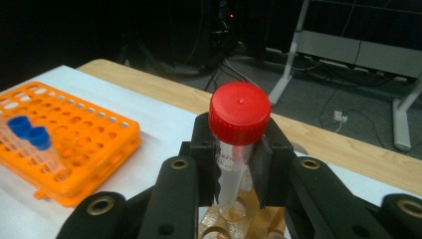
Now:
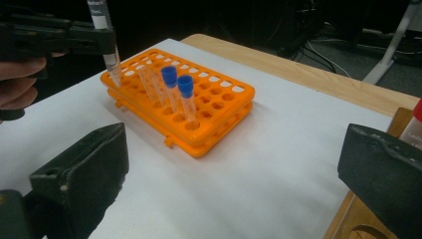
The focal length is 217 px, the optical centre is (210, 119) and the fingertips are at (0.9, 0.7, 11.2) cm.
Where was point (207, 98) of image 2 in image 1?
[88, 138]
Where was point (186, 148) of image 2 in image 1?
[60, 199]
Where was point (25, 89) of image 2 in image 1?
out of view
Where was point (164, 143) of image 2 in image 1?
[35, 197]
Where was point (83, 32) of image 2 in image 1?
out of view
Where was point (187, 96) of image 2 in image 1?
[42, 148]
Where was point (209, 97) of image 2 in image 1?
[91, 136]
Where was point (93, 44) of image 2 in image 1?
out of view
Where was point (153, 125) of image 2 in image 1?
[22, 177]
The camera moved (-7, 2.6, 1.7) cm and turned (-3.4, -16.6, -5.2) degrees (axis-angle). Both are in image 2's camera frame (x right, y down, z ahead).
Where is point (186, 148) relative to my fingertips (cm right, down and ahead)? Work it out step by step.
Match in image 1: (60, 199)
Lens distortion: small
Without the rotation = (60, 199) rotated by (3.4, 16.6, 5.2) degrees = (136, 166)
Disparity in x = 136 - 186 = -50 px
Pixels from centre = 136 - 210 = -74 px
Depth = (focal length × move right - pixels from centre × move ahead) / disparity = (217 × (-7) - (-74) × 1.7) / (-50) = (-1519 - (-125.8)) / (-50) = -1393.2 / (-50) = 27.9 cm
Right of the camera = (x - centre x) × depth / focal length = (186 - 210) × 27.9 / 217 = -3.1 cm
Down from the camera = (y - centre y) × depth / focal length = (148 - 119) × 27.9 / 217 = 3.7 cm
From the fingertips = (right, down, depth) - fingertips = (-3.1, 3.7, 27.9) - (0.9, 0.7, 11.2) = (-4.0, 3.0, 16.7) cm
Between the fingers? no
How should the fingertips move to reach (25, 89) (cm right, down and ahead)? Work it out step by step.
Match in image 1: out of view, so can't triangulate
Depth ≈ 21.9 cm
Right of the camera ≈ -18.9 cm
Down from the camera ≈ -3.1 cm
From the fingertips = (right, down, depth) - fingertips = (-18.9, -3.1, 21.9) - (0.9, 0.7, 11.2) = (-19.8, -3.8, 10.7) cm
Between the fingers? no
